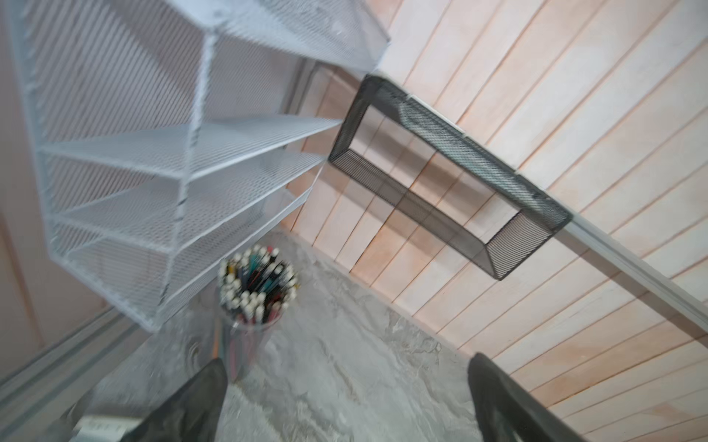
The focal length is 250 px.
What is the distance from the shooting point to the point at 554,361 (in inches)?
23.71

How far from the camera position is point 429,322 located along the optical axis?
0.66 metres

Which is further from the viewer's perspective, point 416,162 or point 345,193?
point 345,193

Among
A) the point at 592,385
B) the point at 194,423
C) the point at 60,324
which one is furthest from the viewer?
the point at 592,385

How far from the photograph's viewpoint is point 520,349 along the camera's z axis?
2.016ft

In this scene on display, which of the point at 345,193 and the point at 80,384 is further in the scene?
the point at 345,193

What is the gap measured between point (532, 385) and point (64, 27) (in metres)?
0.97

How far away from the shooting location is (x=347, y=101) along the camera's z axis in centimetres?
48.8

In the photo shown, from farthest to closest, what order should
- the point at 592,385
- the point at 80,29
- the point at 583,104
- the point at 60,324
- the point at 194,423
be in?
1. the point at 592,385
2. the point at 583,104
3. the point at 60,324
4. the point at 80,29
5. the point at 194,423

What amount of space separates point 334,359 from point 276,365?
0.11m

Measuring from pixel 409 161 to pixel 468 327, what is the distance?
423 millimetres

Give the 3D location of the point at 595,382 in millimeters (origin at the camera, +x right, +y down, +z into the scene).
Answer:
(598, 346, 593)

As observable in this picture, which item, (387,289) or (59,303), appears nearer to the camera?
(59,303)

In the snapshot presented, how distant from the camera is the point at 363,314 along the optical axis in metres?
0.56

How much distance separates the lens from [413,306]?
2.132 feet

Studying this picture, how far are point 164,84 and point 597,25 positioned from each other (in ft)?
1.89

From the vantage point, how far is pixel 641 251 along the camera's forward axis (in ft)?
1.51

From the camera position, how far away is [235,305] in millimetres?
244

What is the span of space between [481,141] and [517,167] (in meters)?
0.08

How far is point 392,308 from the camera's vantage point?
61.6 cm

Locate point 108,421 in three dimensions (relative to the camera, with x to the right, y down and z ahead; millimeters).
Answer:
(-244, 186, 254)

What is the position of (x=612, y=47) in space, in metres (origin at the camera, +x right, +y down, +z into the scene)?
(0.392, -0.249, 0.366)

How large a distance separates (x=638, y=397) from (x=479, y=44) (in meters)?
0.82
